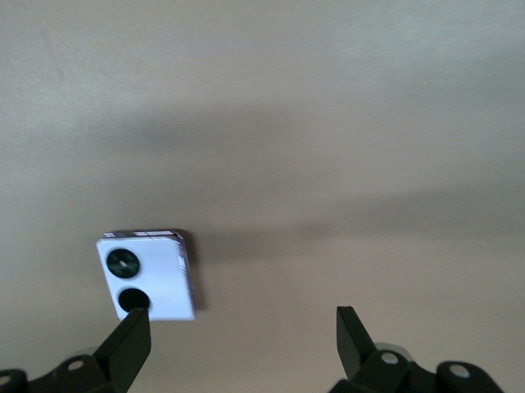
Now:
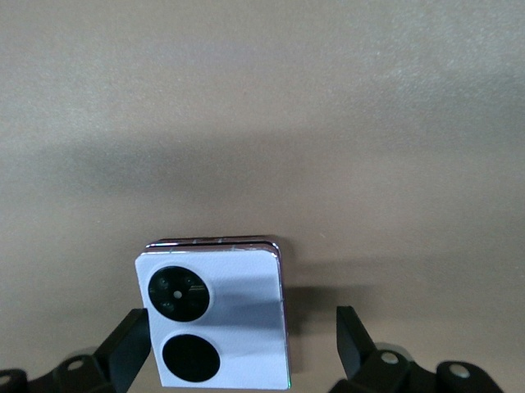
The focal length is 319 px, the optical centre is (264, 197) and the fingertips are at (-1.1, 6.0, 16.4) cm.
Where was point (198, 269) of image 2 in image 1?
[134, 250]
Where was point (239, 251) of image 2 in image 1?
[155, 239]
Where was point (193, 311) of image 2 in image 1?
[131, 273]
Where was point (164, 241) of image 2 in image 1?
[115, 233]
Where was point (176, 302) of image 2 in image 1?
[122, 268]
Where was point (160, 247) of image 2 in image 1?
[112, 236]
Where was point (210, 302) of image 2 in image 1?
[140, 268]
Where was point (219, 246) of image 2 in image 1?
[145, 236]
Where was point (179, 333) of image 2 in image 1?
[125, 286]
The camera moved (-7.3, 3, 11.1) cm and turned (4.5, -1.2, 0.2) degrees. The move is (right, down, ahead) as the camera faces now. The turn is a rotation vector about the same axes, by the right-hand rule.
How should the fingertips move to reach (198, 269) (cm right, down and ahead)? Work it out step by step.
Same point in image 1: (134, 250)
Lens distortion: small
Without the rotation = (134, 250) rotated by (-4.5, 1.2, -0.2) degrees = (140, 276)
Parallax in x = 140 − 198 = -58 px
Pixels from centre = 140 − 264 = -124 px
Depth = (focal length × move right − pixels from centre × move ahead) ÷ parallax = (319 × (-7.3) − (-124) × 11.1) ÷ (-58) = (-2328.7 − (-1376.4)) ÷ (-58) = -952.3 ÷ (-58) = 16.4 cm
Right of the camera = (x − centre x) × depth ÷ focal length = (198 − 264) × 16.4 ÷ 319 = -3.4 cm
Down from the camera = (y − centre y) × depth ÷ focal length = (269 − 197) × 16.4 ÷ 319 = 3.7 cm
From the fingertips = (right, down, depth) − fingertips = (-3.4, 3.7, 16.4) − (-1.1, 6.0, 16.4) = (-2.3, -2.3, 0.0) cm
Between the fingers? no
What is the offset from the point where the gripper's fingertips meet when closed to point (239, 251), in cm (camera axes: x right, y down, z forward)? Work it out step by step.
Same point in image 1: (155, 239)
Lens distortion: small
Without the rotation = (155, 239) rotated by (-4.5, 1.2, -0.2) degrees = (161, 265)
Parallax in x = 161 − 239 = -78 px
Pixels from centre = 161 − 264 = -103 px
Depth = (focal length × move right − pixels from centre × move ahead) ÷ parallax = (319 × (-7.3) − (-103) × 11.1) ÷ (-78) = (-2328.7 − (-1143.3)) ÷ (-78) = -1185.4 ÷ (-78) = 15.2 cm
Right of the camera = (x − centre x) × depth ÷ focal length = (239 − 264) × 15.2 ÷ 319 = -1.2 cm
Down from the camera = (y − centre y) × depth ÷ focal length = (251 − 197) × 15.2 ÷ 319 = 2.6 cm
From the fingertips = (right, down, depth) − fingertips = (-1.2, 2.6, 15.2) − (-1.1, 6.0, 16.4) = (-0.1, -3.4, -1.2) cm
Between the fingers? no
